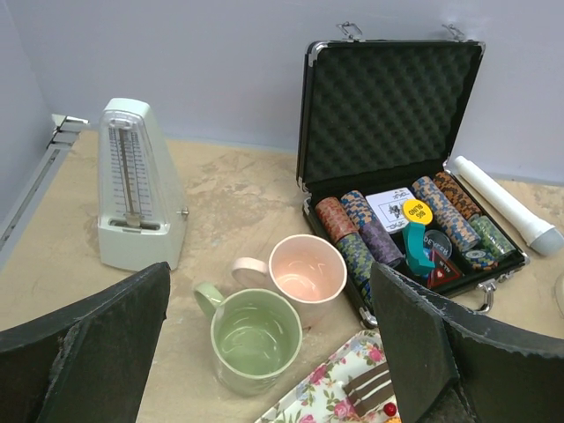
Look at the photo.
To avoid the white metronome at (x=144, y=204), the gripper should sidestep right.
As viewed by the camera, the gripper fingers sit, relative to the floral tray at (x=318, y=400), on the left.
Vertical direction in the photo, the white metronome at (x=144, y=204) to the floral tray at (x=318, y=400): down.
